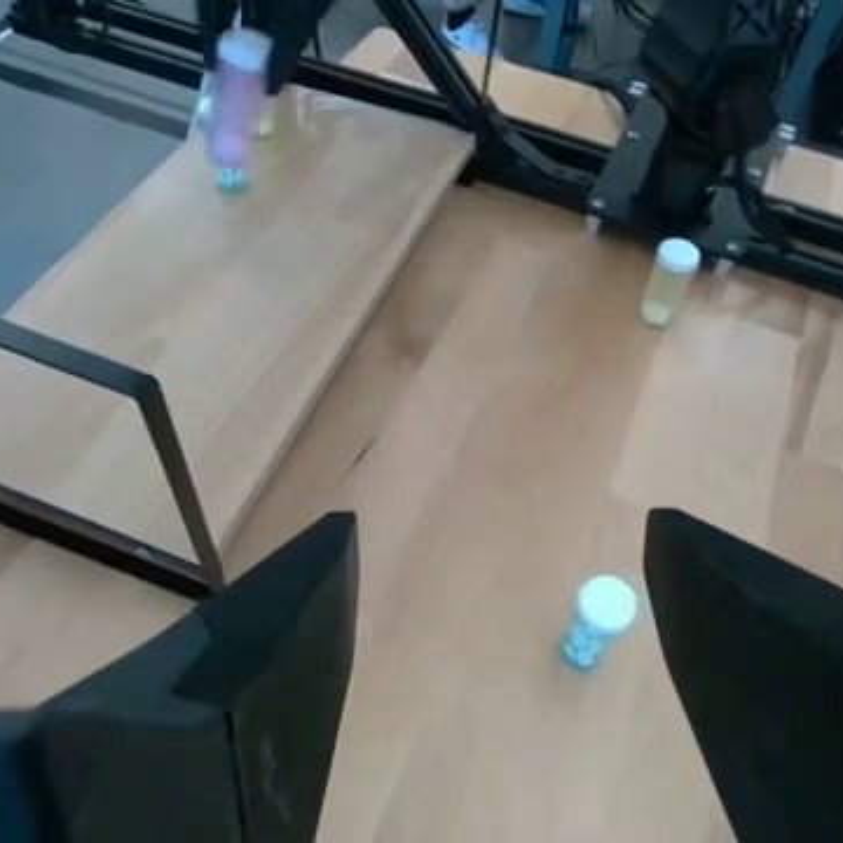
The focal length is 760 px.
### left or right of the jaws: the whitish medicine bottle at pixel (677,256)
Right

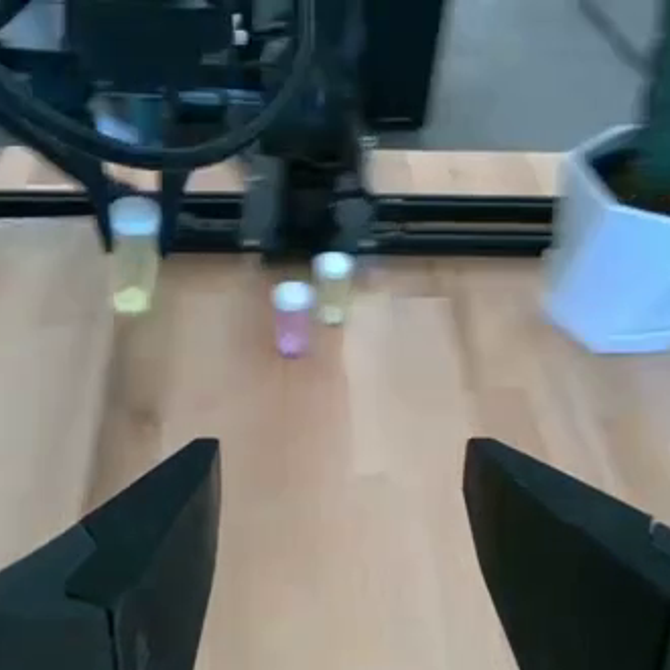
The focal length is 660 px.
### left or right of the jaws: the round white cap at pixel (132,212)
Left

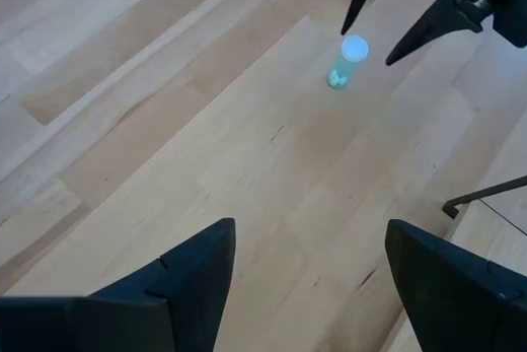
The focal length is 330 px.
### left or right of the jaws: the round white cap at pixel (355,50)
Right

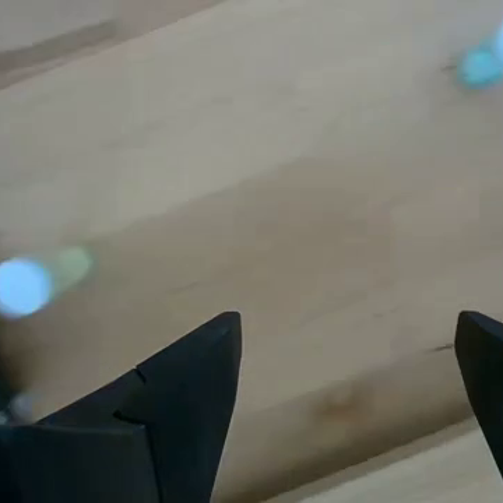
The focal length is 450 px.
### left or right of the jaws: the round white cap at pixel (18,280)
Left

